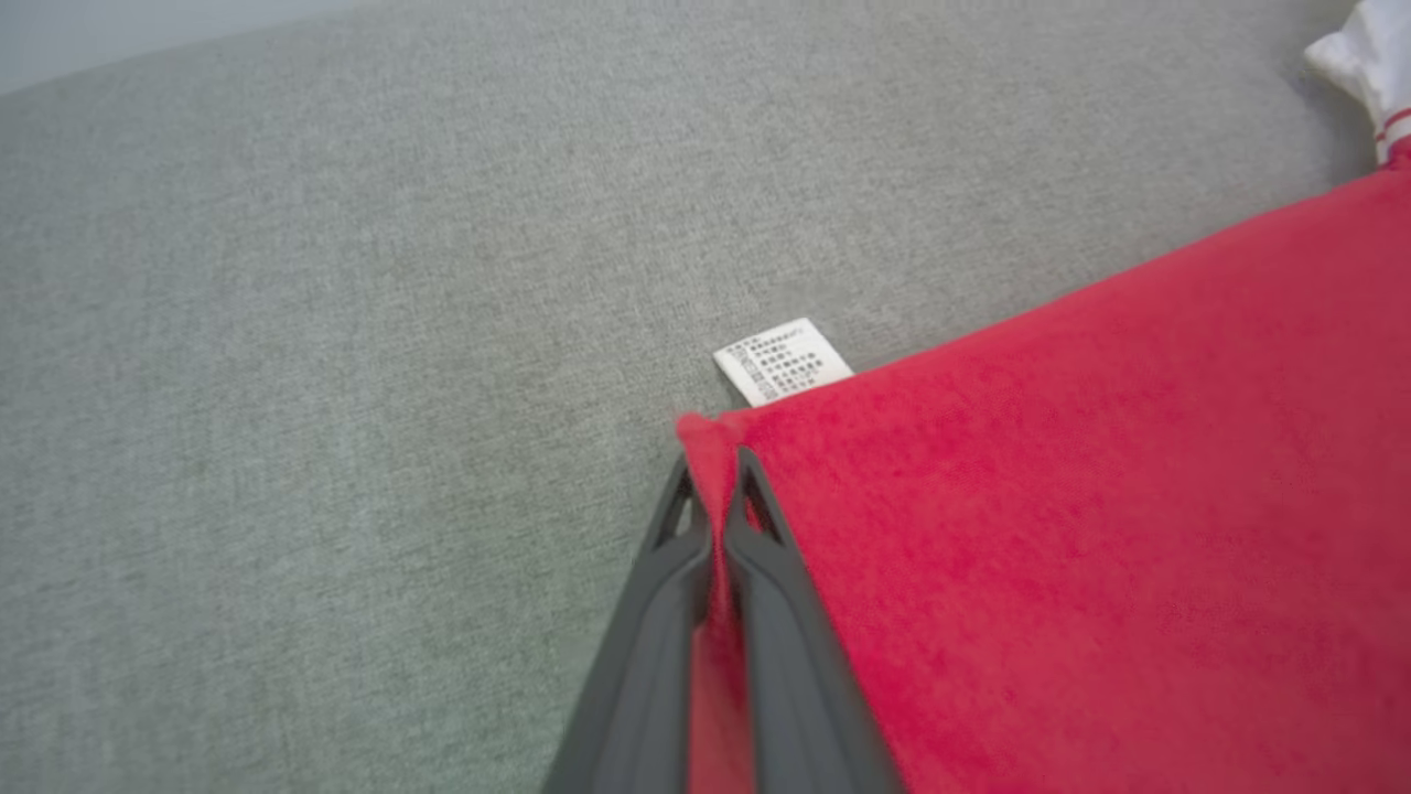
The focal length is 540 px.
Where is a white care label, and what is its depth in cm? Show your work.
Position in the image: (782, 360)
Edge pixels: (729, 381), (830, 345)
Size in pixels = √((830 - 729)² + (381 - 345)²) = 107 px
Physical size ≈ 2.7 cm
Depth = focal length × physical size / size in pixels = 540 × 2.7 / 107 = 13.6 cm
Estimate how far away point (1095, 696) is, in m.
0.10
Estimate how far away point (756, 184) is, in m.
0.15
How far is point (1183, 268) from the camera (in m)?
0.14
